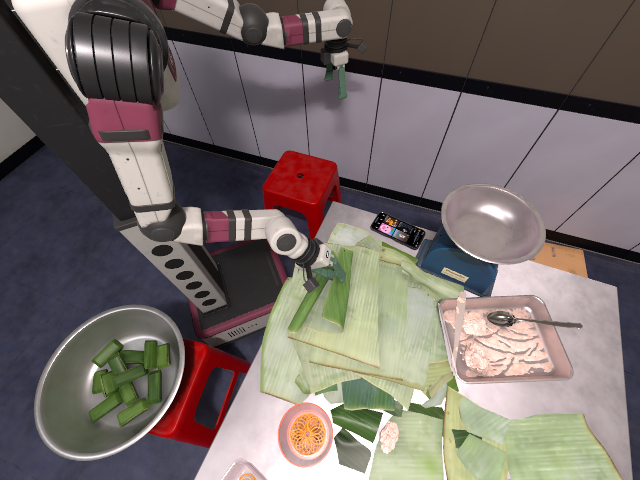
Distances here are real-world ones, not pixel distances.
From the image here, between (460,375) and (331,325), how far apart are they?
1.007 ft

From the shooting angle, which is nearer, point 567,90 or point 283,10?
point 567,90

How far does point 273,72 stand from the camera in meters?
1.474

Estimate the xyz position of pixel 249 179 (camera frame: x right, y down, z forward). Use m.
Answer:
(-0.452, -0.388, 2.011)

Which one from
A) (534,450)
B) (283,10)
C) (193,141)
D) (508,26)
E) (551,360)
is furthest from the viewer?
(193,141)

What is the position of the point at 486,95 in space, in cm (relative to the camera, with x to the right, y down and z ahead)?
(64.6, -56.1, 121.9)

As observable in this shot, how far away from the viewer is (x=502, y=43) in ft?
3.497

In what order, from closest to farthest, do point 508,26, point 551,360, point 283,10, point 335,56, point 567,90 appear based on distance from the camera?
point 551,360 < point 335,56 < point 508,26 < point 567,90 < point 283,10

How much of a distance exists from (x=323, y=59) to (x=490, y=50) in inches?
24.14

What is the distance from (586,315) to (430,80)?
973 mm

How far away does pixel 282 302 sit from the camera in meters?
0.805

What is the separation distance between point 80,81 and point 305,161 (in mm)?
1116

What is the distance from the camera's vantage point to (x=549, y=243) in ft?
5.542

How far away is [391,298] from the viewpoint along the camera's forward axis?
800mm

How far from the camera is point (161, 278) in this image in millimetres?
1655

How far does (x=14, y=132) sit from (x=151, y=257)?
2.077 metres

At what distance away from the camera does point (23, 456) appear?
4.112 ft

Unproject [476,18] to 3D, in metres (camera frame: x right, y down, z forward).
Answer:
(0.516, -0.731, 1.036)

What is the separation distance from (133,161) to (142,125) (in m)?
0.070

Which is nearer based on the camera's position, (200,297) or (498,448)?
(498,448)

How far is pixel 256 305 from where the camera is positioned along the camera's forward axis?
1.306 meters

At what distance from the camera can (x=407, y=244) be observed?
87.4 cm
